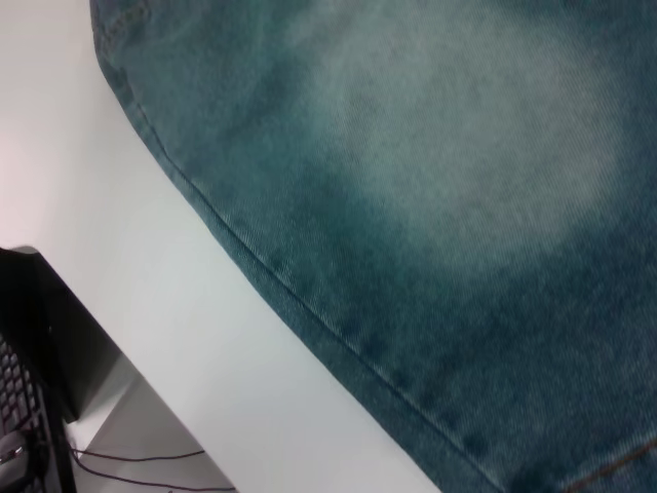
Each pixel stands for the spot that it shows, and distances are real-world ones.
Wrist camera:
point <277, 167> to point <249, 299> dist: 3 inches
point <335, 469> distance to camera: 11 inches
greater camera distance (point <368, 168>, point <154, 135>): point <154, 135>
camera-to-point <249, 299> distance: 13 inches
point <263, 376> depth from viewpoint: 12 inches
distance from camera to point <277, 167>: 13 inches
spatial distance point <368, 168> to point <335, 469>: 5 inches
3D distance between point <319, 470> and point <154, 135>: 9 inches
